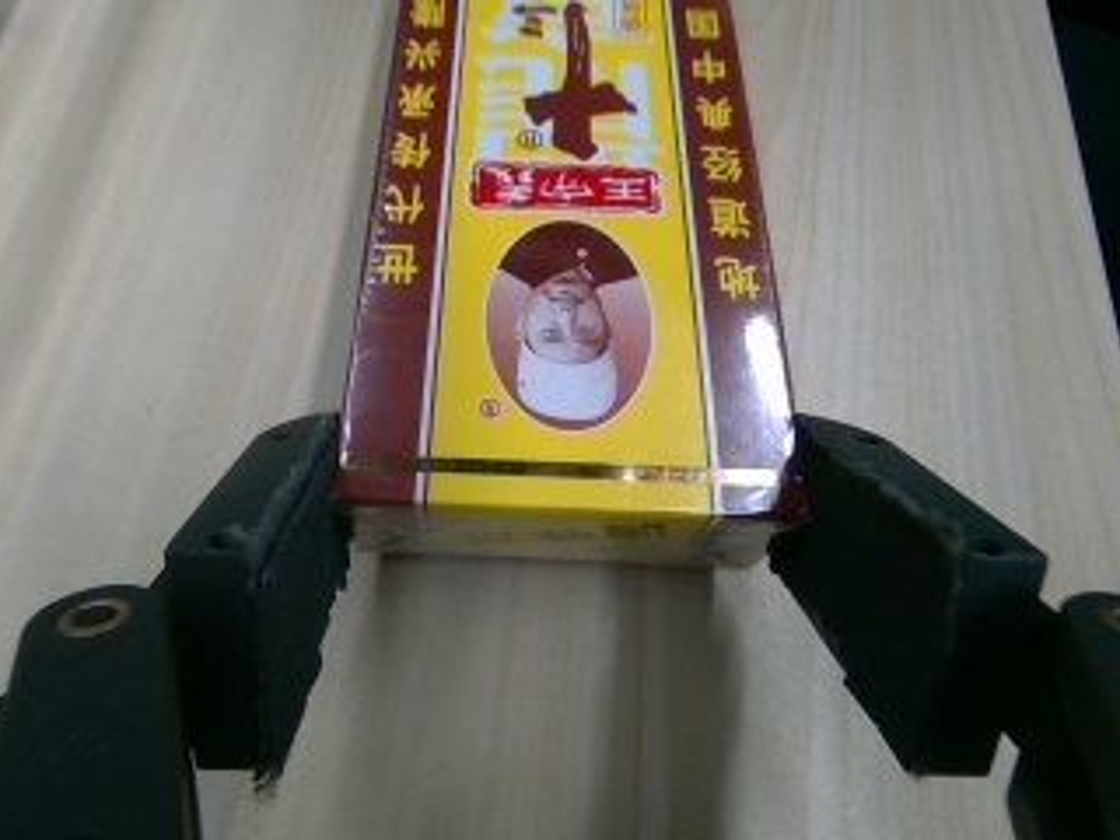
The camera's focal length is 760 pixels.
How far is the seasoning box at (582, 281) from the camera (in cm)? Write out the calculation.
Physical size: about 5.0 cm
Edges: (362, 281), (771, 281)
Apparent size = 771 - 362 = 409 px
Distance = focal length * physical size / apparent size = 760 * 5.0 / 409 = 9.3 cm
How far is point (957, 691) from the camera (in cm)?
6.9
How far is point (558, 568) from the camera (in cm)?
12.2
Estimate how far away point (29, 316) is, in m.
0.14
